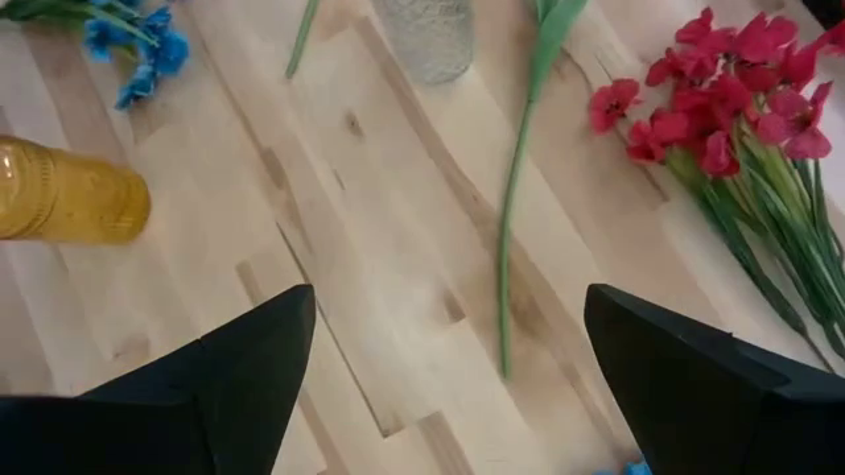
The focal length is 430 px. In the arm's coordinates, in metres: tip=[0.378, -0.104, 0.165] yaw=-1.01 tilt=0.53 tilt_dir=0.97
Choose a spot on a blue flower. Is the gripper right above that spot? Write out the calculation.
Blue flower: pixel (139, 87)
Spot straight below the gripper: (499, 295)
Offset right in the picture ≈ -0.269 m
Offset up in the picture ≈ 0.160 m
Picture right, in the arm's axes = (cos(yaw), sin(yaw)) = (cos(-1.01), sin(-1.01)) = (0.532, -0.847)
Picture up, in the arm's axes = (-sin(yaw), cos(yaw)) = (0.847, 0.532)
Move = offset right × picture right + offset up × picture up = -0.269 × (0.532, -0.847) + 0.160 × (0.847, 0.532) = (-0.008, 0.313) m
New position = tip + move = (0.378, -0.104) + (-0.008, 0.313) = (0.370, 0.209) m
Distance to move = √((-0.008)² + 0.313²) = 0.313 m
Lined up (within 0.02 m)? 0.313 ≥ 0.02, so no
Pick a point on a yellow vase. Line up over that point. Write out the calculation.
Yellow vase: pixel (74, 199)
Spot straight below the gripper: (499, 295)
Offset right in the picture ≈ -0.261 m
Offset up in the picture ≈ 0.061 m
Picture right, in the arm's axes = (cos(yaw), sin(yaw)) = (cos(-1.01), sin(-1.01)) = (0.532, -0.847)
Picture up, in the arm's axes = (-sin(yaw), cos(yaw)) = (0.847, 0.532)
Move = offset right × picture right + offset up × picture up = -0.261 × (0.532, -0.847) + 0.061 × (0.847, 0.532) = (-0.087, 0.254) m
New position = tip + move = (0.378, -0.104) + (-0.087, 0.254) = (0.291, 0.150) m
Distance to move = √((-0.087)² + 0.254²) = 0.268 m
Lined up already (within 0.02 m)? 0.268 ≥ 0.02, so no
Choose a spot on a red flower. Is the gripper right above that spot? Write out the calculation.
Red flower: pixel (614, 98)
Spot straight below the gripper: (499, 295)
Offset right in the picture ≈ 0.076 m
Offset up in the picture ≈ 0.123 m
Picture right, in the arm's axes = (cos(yaw), sin(yaw)) = (cos(-1.01), sin(-1.01)) = (0.532, -0.847)
Picture up, in the arm's axes = (-sin(yaw), cos(yaw)) = (0.847, 0.532)
Move = offset right × picture right + offset up × picture up = 0.076 × (0.532, -0.847) + 0.123 × (0.847, 0.532) = (0.145, 0.001) m
New position = tip + move = (0.378, -0.104) + (0.145, 0.001) = (0.523, -0.103) m
Distance to move = √(0.145² + 0.001²) = 0.145 m
Lined up (within 0.02 m)? 0.145 ≥ 0.02, so no
